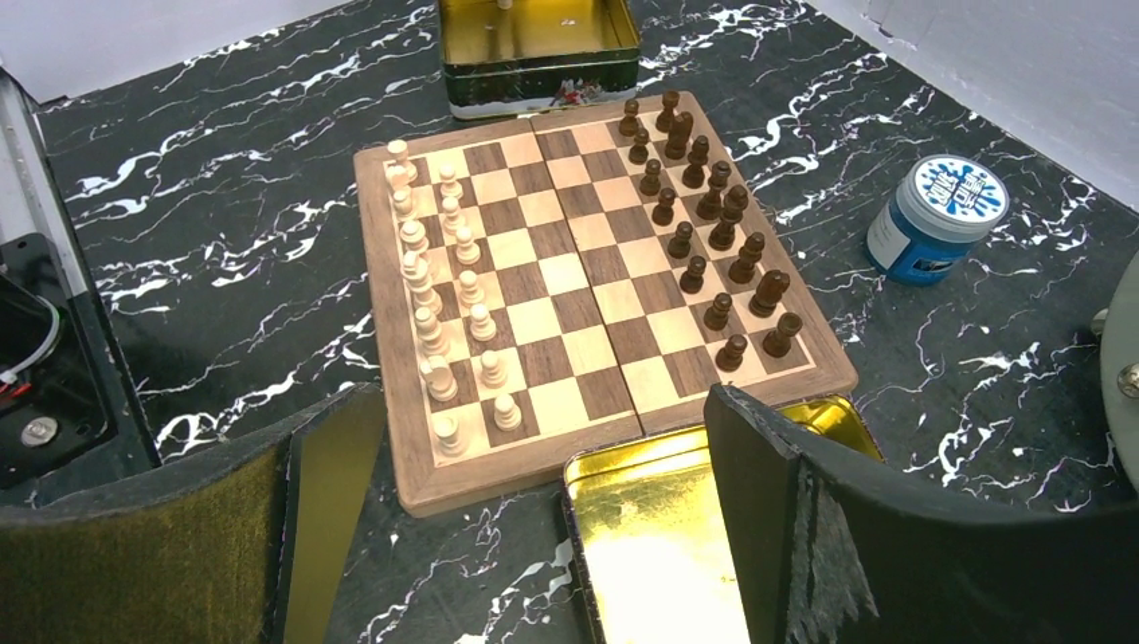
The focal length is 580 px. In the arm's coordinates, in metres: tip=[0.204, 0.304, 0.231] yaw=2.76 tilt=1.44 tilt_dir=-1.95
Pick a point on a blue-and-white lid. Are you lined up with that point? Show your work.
Blue-and-white lid: pixel (962, 193)
Spot straight below the gripper: (557, 563)
Gap right in the image ≈ 0.269 m
Gap up in the image ≈ 0.213 m
Image right, in the arm's axes = (cos(yaw), sin(yaw)) = (cos(2.76), sin(2.76)) = (-0.928, 0.372)
Image up, in the arm's axes = (-sin(yaw), cos(yaw)) = (-0.372, -0.928)
Move = gap right × image right + gap up × image up = 0.269 × (-0.928, 0.372) + 0.213 × (-0.372, -0.928) = (-0.329, -0.098) m
New position = tip + move = (0.204, 0.304) + (-0.329, -0.098) = (-0.125, 0.206) m
Length of the move = √((-0.329)² + (-0.098)²) = 0.343 m
Lined up (within 0.02 m)? 0.343 ≥ 0.02, so no
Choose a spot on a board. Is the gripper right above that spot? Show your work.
Board: pixel (603, 342)
Spot straight below the gripper: (557, 563)
Gap right in the image ≈ 0.029 m
Gap up in the image ≈ 0.127 m
Image right, in the arm's axes = (cos(yaw), sin(yaw)) = (cos(2.76), sin(2.76)) = (-0.928, 0.372)
Image up, in the arm's axes = (-sin(yaw), cos(yaw)) = (-0.372, -0.928)
Move = gap right × image right + gap up × image up = 0.029 × (-0.928, 0.372) + 0.127 × (-0.372, -0.928) = (-0.074, -0.107) m
New position = tip + move = (0.204, 0.304) + (-0.074, -0.107) = (0.130, 0.197) m
Length of the move = √((-0.074)² + (-0.107)²) = 0.130 m
Lined up (within 0.02 m)? 0.130 ≥ 0.02, so no
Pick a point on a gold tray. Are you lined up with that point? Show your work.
Gold tray: pixel (642, 502)
Spot straight below the gripper: (557, 563)
Gap right in the image ≈ 0.050 m
Gap up in the image ≈ 0.032 m
Image right, in the arm's axes = (cos(yaw), sin(yaw)) = (cos(2.76), sin(2.76)) = (-0.928, 0.372)
Image up, in the arm's axes = (-sin(yaw), cos(yaw)) = (-0.372, -0.928)
Move = gap right × image right + gap up × image up = 0.050 × (-0.928, 0.372) + 0.032 × (-0.372, -0.928) = (-0.058, -0.011) m
New position = tip + move = (0.204, 0.304) + (-0.058, -0.011) = (0.146, 0.293) m
Length of the move = √((-0.058)² + (-0.011)²) = 0.059 m
Lined up (within 0.02 m)? 0.059 ≥ 0.02, so no
